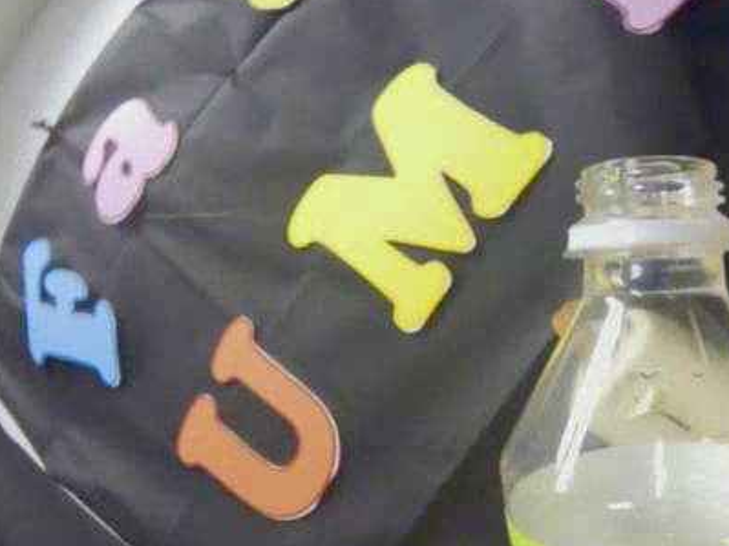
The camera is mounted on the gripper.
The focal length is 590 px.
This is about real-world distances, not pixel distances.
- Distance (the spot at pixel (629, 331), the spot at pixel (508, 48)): 0.80 m.
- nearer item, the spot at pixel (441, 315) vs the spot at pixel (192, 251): The spot at pixel (441, 315).
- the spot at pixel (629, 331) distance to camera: 0.09 m.
